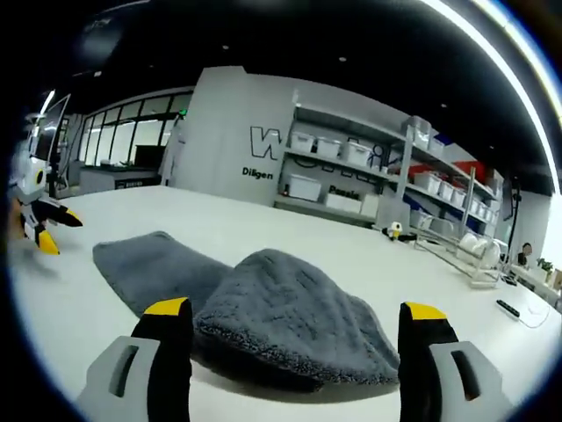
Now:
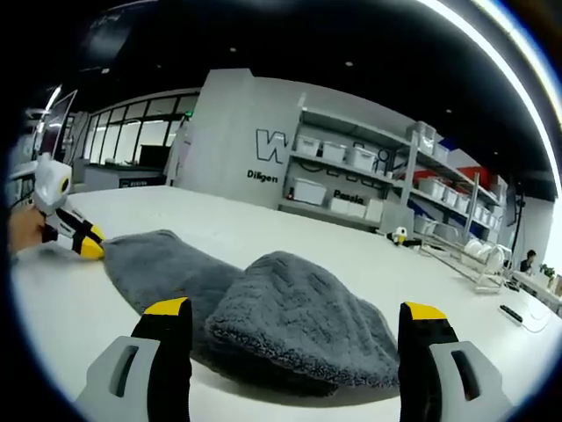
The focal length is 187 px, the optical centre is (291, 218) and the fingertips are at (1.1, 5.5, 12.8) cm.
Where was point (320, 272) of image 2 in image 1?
[309, 269]
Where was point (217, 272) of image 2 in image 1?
[209, 270]
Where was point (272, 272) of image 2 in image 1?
[261, 270]
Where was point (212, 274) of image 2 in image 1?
[205, 273]
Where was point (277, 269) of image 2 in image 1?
[266, 266]
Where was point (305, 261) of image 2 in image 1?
[293, 258]
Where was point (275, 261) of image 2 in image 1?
[264, 259]
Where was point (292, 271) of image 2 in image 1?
[280, 268]
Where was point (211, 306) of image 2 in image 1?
[200, 304]
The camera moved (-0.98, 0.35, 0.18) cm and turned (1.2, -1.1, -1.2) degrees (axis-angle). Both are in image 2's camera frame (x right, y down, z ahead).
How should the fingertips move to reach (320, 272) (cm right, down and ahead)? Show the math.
In image 1: (309, 269)
Lens distortion: small
Without the rotation = (309, 269) rotated by (-1.2, 1.1, 1.2) degrees = (312, 274)
Shift in x = 312 - 320 = -8 px, too small to triangulate
Estimated depth ≈ 22.6 cm
Right of the camera ≈ 3.6 cm
Down from the camera ≈ 6.7 cm
From the fingertips = (right, down, depth) - fingertips = (3.6, 6.7, 22.6) - (1.1, 5.5, 12.8) = (2.5, 1.2, 9.8) cm
Is that point where the fingertips would close? no
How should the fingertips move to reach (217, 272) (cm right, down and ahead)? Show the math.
In image 1: (209, 270)
Lens distortion: small
Without the rotation = (209, 270) rotated by (-1.2, 1.1, 1.2) degrees = (212, 272)
Shift in x = 212 - 217 = -5 px, too small to triangulate
Estimated depth ≈ 24.0 cm
Right of the camera ≈ -10.5 cm
Down from the camera ≈ 7.5 cm
From the fingertips = (right, down, depth) - fingertips = (-10.5, 7.5, 24.0) - (1.1, 5.5, 12.8) = (-11.6, 2.0, 11.2) cm
Is that point where the fingertips would close? no
